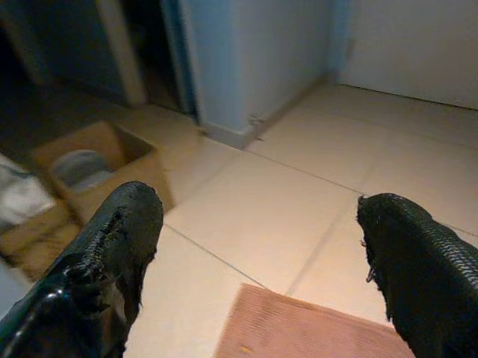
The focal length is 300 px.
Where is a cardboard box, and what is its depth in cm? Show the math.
Location: (135, 163)
Opposite edges: (55, 188), (160, 159)
Span in pixels = √((160 - 55)² + (188 - 159)²) = 109 px
Real span ≈ 31.7 cm
Depth = focal length · real span / span in pixels = 300 · 31.7 / 109 = 87.2 cm
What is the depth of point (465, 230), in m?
0.90
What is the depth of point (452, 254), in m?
0.06
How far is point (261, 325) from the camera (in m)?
0.77
